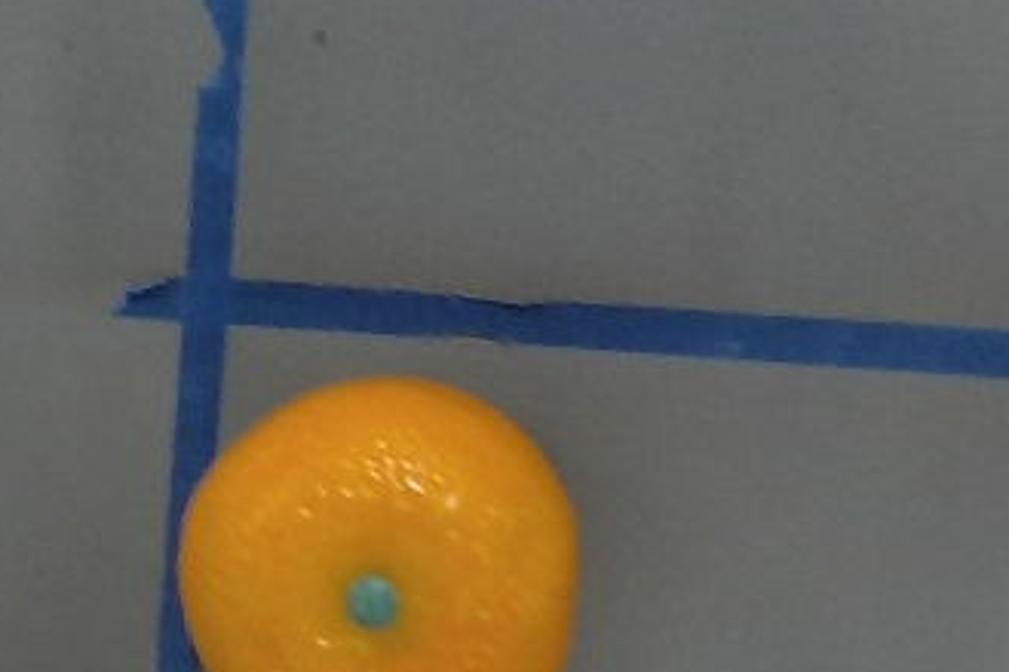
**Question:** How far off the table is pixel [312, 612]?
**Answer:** 0.05 meters

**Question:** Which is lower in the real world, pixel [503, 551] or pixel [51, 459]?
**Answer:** pixel [51, 459]

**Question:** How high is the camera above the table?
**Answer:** 0.30 meters

